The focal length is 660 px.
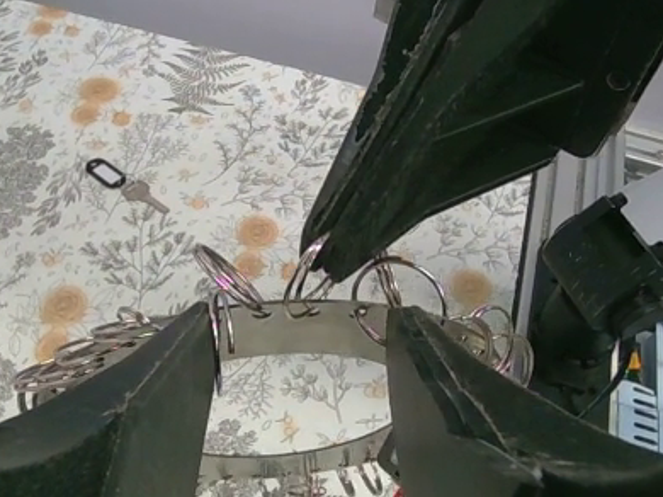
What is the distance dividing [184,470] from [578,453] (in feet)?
0.229

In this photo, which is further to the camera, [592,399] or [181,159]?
[181,159]

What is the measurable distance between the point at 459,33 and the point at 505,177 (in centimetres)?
5.0

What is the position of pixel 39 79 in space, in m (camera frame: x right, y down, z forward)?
(-0.326, -0.189, 0.725)

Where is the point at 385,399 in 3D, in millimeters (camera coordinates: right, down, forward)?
(42, 120, 530)

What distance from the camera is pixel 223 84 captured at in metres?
0.746

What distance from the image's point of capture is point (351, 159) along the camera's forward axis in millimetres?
139

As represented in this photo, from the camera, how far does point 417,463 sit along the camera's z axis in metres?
0.114

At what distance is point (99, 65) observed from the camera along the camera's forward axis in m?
0.748

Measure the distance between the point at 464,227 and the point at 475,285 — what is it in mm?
68

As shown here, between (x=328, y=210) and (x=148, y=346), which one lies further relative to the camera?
(x=328, y=210)

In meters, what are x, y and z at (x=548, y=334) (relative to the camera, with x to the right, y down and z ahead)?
(0.178, 0.070, 0.549)

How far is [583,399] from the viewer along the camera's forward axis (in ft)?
1.760

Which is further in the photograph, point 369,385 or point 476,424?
point 369,385

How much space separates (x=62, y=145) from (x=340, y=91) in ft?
1.017

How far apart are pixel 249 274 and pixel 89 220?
0.162m

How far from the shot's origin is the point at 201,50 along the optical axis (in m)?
0.780

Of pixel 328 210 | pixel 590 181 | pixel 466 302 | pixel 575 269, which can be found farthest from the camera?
pixel 590 181

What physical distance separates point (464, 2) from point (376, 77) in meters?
0.023

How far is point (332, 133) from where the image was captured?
0.712m

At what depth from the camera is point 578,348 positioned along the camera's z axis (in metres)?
0.537

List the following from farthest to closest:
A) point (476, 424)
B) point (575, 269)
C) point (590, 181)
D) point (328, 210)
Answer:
point (590, 181) → point (575, 269) → point (328, 210) → point (476, 424)

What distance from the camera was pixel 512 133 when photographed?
0.175 m
